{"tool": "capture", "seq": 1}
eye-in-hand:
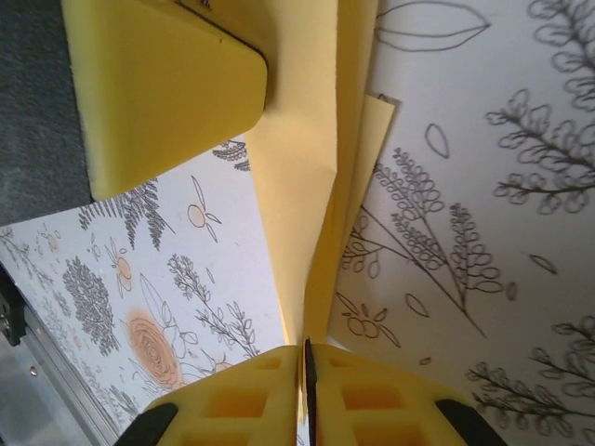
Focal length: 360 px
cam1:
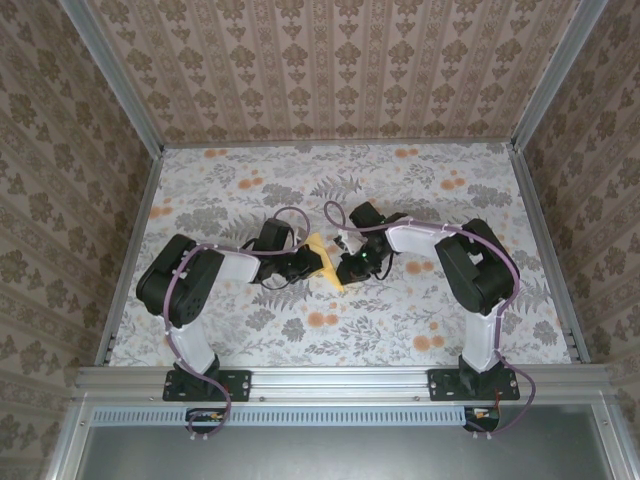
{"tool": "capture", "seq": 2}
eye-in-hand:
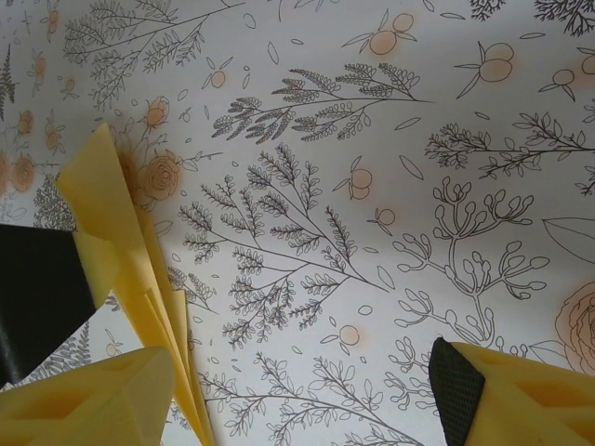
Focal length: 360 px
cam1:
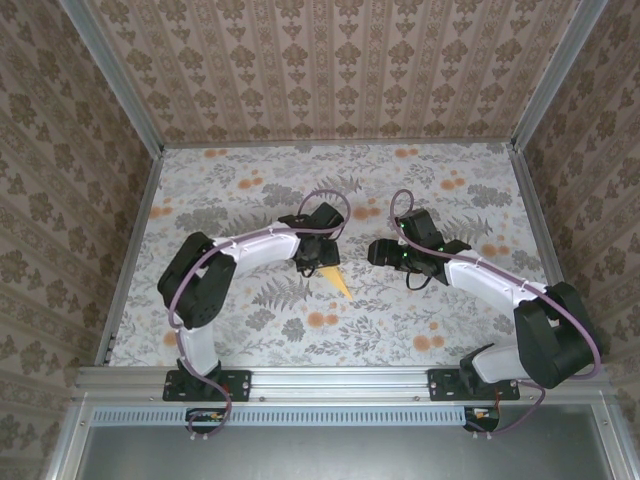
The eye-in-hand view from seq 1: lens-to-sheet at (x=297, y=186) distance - 9 cm
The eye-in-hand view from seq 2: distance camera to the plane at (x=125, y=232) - 22 cm
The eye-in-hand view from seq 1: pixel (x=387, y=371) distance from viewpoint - 7 cm
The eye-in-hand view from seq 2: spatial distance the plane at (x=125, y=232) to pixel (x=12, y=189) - 14 cm
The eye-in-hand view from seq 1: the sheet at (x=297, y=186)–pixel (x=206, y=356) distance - 9 cm
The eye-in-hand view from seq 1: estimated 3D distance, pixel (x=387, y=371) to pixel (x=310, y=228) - 4 cm
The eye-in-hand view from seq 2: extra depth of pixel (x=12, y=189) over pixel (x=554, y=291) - 15 cm
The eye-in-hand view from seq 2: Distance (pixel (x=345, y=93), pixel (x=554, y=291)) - 12 cm
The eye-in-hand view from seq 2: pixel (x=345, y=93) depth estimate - 17 cm
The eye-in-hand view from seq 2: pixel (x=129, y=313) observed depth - 22 cm
